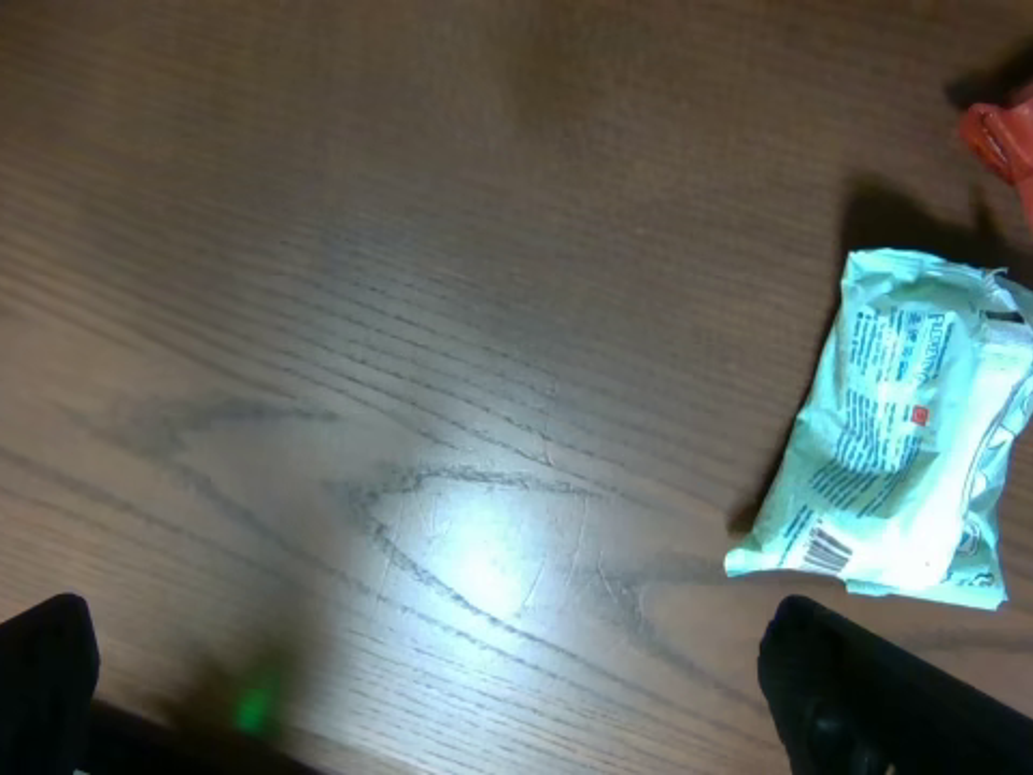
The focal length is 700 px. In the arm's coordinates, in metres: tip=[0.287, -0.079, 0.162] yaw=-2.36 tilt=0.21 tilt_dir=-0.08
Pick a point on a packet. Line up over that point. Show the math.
Packet: at (950, 345)
Going straight down, the gripper lands at: (487, 344)
Offset right in the picture ≈ 0.134 m
Offset up in the picture ≈ 0.015 m
Picture right, in the arm's axes = (cos(yaw), sin(yaw)) = (cos(-2.36), sin(-2.36)) = (-0.710, -0.704)
Picture up, in the arm's axes = (-sin(yaw), cos(yaw)) = (0.704, -0.710)
Move = offset right · picture right + offset up · picture up = 0.134 · (-0.710, -0.704) + 0.015 · (0.704, -0.710) = (-0.085, -0.105) m
Target = tip + move = (0.287, -0.079) + (-0.085, -0.105) = (0.202, -0.184) m
Distance to move = √((-0.085)² + (-0.105)²) = 0.135 m
Lined up before moving (within 0.02 m)? 0.135 ≥ 0.02, so no
